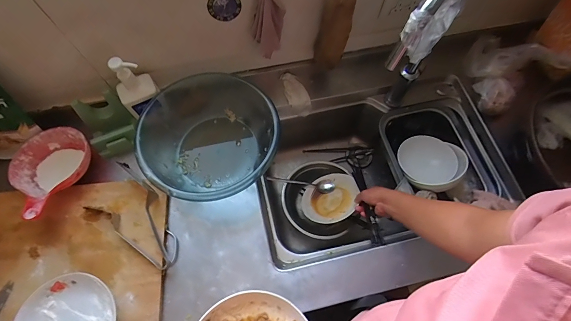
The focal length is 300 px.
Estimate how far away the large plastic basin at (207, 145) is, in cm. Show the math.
Edge pixels: (134, 139), (279, 139)
Physical size across the line of sight: about 35.2 cm
Size in the image = 279 - 134 = 145 px
Distance = focal length * physical size / size in the image = 300 * 35.2 / 145 = 72.8 cm
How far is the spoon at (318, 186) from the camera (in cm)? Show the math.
Edge pixels: (266, 179), (334, 183)
Physical size across the line of sight: about 20.6 cm
Size in the image = sqrt((334 - 266)^2 + (183 - 179)^2) = 68 px
Distance = focal length * physical size / size in the image = 300 * 20.6 / 68 = 90.9 cm
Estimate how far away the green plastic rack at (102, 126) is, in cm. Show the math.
Edge pixels: (104, 93), (133, 150)
Physical size across the line of sight: about 15.5 cm
Size in the image = sqrt((133 - 104)^2 + (150 - 93)^2) = 64 px
Distance = focal length * physical size / size in the image = 300 * 15.5 / 64 = 72.7 cm
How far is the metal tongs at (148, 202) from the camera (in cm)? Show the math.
Edge pixels: (88, 206), (166, 270)
Physical size across the line of sight: about 22.1 cm
Size in the image = sqrt((166 - 88)^2 + (270 - 206)^2) = 101 px
Distance = focal length * physical size / size in the image = 300 * 22.1 / 101 = 65.6 cm
